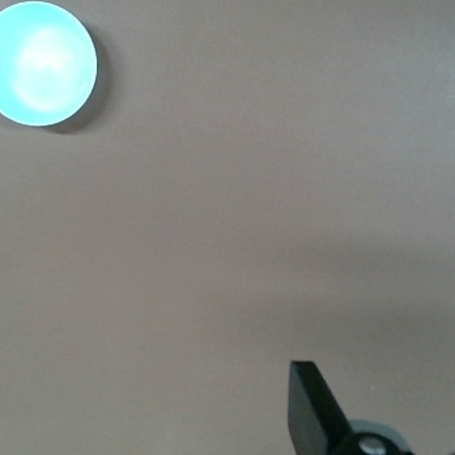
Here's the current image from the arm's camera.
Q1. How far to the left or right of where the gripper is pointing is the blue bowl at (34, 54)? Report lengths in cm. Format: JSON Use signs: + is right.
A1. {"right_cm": -13.6}

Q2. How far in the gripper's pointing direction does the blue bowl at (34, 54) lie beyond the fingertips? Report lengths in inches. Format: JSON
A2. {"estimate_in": 15.3}

